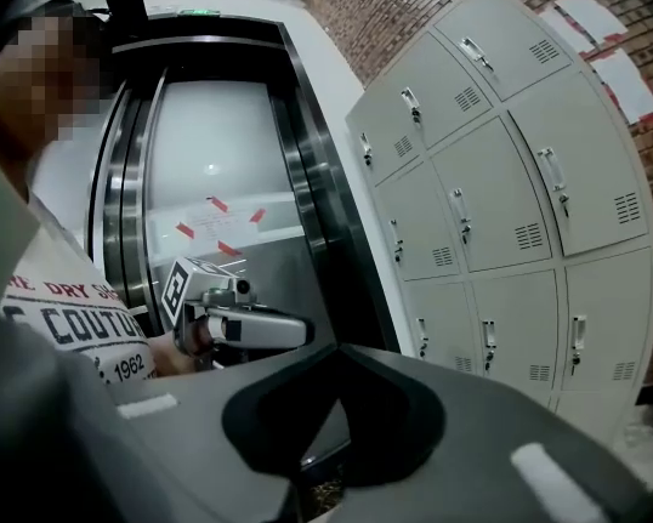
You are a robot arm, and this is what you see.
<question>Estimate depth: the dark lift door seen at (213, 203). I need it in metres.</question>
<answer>0.737 m</answer>
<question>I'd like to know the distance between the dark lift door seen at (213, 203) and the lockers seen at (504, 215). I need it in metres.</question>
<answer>1.079 m</answer>
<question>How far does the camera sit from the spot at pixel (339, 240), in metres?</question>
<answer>0.818 m</answer>
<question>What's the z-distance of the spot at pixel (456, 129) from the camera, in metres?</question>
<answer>0.413 m</answer>
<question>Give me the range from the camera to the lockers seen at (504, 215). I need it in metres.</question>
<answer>0.373 m</answer>
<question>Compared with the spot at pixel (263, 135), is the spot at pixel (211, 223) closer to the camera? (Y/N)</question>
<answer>Y</answer>
